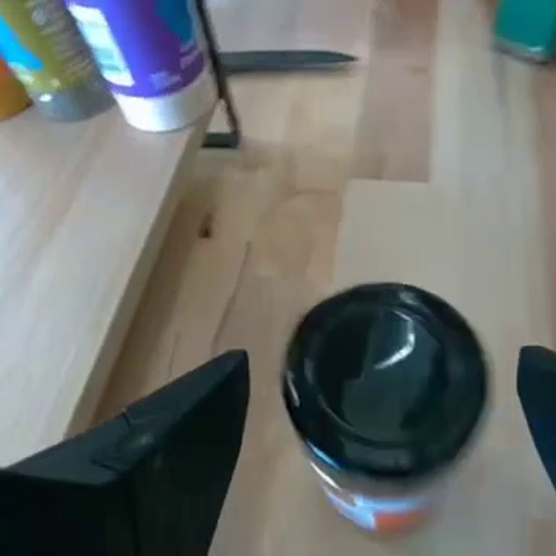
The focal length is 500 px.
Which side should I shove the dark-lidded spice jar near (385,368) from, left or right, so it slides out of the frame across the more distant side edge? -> right
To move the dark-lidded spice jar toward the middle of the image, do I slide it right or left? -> left
